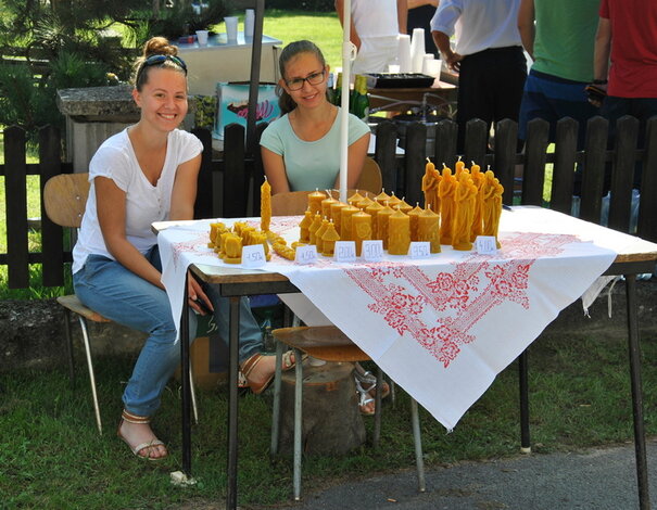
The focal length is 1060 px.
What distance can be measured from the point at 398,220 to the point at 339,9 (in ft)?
14.4

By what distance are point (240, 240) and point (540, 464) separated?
1561 millimetres

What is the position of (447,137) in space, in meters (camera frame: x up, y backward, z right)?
(0.57, -5.08, 0.57)

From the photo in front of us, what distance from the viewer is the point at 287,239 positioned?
12.0ft

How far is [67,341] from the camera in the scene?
443 cm

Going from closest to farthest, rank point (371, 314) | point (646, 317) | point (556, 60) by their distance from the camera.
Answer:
point (371, 314) → point (646, 317) → point (556, 60)

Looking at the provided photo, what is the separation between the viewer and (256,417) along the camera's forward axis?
4.30m

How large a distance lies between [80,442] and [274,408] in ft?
2.51

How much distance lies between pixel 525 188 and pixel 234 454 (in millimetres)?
2597

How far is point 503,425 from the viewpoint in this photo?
4293 mm

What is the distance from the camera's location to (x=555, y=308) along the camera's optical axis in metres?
3.39

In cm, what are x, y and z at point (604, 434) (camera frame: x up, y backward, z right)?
(-72, -424, 110)

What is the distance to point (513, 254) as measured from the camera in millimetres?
3402

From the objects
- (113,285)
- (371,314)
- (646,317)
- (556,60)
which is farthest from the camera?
(556,60)

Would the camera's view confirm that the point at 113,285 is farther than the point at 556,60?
No

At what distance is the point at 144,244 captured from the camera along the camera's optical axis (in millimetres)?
4211

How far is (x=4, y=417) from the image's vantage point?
13.8ft

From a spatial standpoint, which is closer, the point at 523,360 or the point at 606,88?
the point at 523,360

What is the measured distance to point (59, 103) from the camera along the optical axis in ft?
15.7

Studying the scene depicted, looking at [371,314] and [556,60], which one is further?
[556,60]

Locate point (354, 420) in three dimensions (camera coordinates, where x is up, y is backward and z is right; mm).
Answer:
(-630, -4031, 99)

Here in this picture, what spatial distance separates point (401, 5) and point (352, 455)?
513cm

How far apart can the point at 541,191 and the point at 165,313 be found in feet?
7.32
